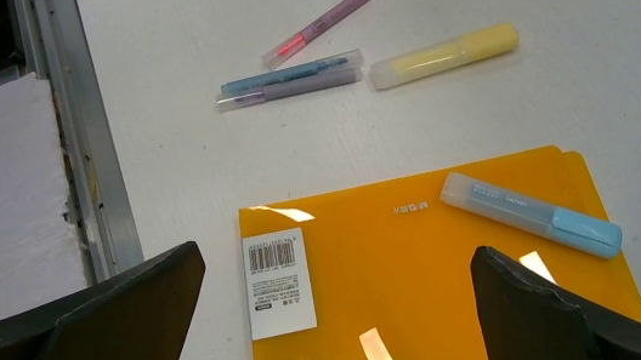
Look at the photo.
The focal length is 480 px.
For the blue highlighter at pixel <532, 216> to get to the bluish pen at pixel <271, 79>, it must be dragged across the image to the left.
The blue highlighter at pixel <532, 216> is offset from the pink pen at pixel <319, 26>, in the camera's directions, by 146 millimetres to the right, 163 millimetres down and 104 millimetres back.
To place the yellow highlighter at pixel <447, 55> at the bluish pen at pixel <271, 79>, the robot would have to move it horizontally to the left in the image.
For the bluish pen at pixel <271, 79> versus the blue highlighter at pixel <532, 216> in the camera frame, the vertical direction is up.
